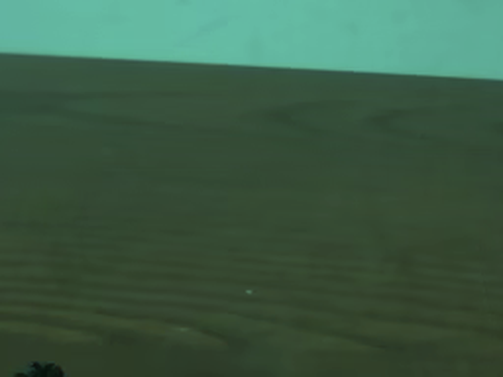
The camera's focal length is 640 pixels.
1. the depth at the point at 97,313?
The camera is 35.2 cm from the point at 97,313.
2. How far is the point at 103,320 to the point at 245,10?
I get 34.4 cm.
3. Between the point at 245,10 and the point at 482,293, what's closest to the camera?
Looks like the point at 482,293.
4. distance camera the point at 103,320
About 34.6 cm.
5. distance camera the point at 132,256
Close to 38.9 cm.
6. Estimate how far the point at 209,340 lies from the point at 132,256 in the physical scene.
Approximately 8.3 cm.
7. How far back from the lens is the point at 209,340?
Its depth is about 33.2 cm.
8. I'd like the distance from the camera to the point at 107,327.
Close to 34.3 cm.
